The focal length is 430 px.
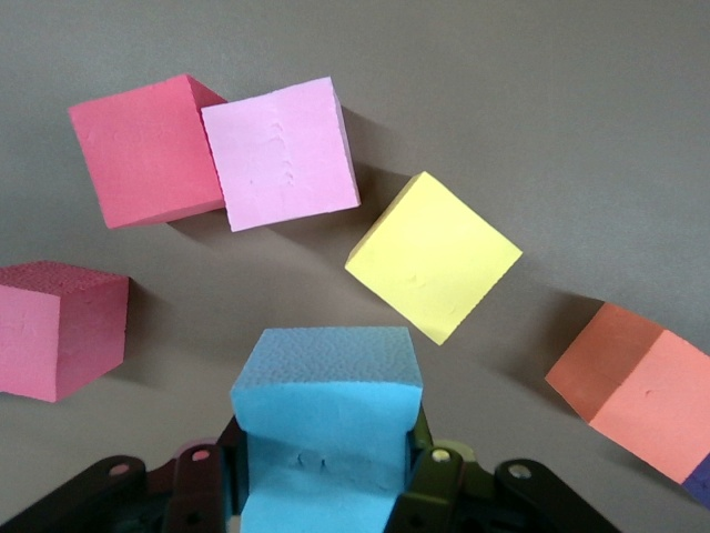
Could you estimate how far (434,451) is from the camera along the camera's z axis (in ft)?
0.385

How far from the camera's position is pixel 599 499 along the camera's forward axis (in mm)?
289

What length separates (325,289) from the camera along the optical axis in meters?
0.273

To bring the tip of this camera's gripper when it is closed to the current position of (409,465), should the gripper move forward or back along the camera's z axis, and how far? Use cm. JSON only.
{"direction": "back", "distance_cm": 4.0}

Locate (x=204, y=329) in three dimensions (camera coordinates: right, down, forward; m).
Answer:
(-0.100, 0.038, 0.280)

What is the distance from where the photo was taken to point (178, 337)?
0.282 metres

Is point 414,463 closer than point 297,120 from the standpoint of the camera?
Yes

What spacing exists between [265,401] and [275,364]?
13 mm

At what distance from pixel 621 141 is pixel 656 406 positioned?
14.9 centimetres

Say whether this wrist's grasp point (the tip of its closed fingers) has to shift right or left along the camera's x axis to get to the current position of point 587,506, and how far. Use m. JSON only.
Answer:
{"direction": "right", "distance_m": 0.061}

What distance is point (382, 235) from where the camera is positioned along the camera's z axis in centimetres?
20.5

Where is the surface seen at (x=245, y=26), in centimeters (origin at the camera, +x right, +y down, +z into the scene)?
(-6.6, -14.3, 24.9)

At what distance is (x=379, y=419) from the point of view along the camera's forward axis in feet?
0.416

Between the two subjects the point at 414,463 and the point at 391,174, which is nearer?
the point at 414,463

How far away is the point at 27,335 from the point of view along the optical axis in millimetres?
222

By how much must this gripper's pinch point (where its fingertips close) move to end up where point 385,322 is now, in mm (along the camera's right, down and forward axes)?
(28, -30, 110)

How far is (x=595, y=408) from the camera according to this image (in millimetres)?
219

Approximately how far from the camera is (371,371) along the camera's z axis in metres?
0.131

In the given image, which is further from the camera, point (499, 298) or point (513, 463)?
point (499, 298)

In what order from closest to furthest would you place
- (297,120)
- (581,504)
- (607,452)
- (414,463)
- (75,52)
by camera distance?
(581,504) < (414,463) < (297,120) < (75,52) < (607,452)

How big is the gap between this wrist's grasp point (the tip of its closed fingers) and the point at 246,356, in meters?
0.133

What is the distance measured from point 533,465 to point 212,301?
220mm

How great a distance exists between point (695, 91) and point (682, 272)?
0.105 m

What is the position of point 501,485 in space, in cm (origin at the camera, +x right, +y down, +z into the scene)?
(3.5, 5.2, 10.4)

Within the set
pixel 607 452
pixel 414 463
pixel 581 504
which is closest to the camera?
pixel 581 504

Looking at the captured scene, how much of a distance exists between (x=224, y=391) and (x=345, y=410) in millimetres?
186

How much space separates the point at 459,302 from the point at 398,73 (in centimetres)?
13.9
